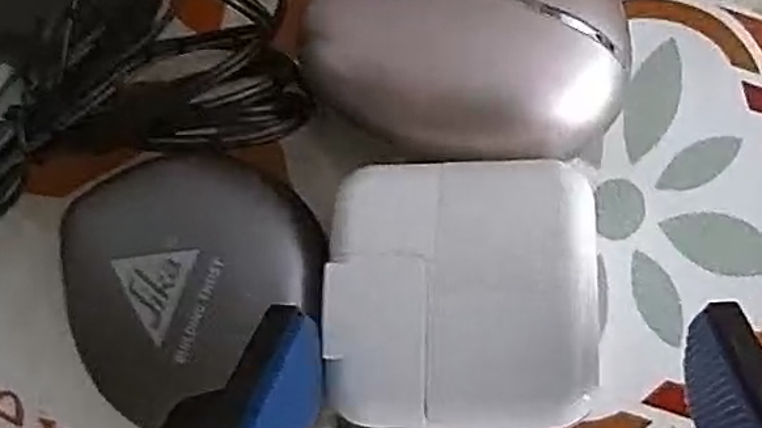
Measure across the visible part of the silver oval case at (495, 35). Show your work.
True span: about 6.1 cm
Endpoints: (299, 35), (629, 35)
Apparent span = 629 - 299 = 330 px
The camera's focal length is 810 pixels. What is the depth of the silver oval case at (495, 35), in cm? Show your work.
Depth = focal length * true span / apparent span = 810 * 6.1 / 330 = 15.0 cm
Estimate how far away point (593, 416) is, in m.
0.14
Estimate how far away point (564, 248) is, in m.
0.13
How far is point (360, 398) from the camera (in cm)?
12.1
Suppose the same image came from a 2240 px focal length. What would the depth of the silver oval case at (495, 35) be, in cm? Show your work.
Depth = focal length * true span / apparent span = 2240 * 6.1 / 330 = 41.4 cm
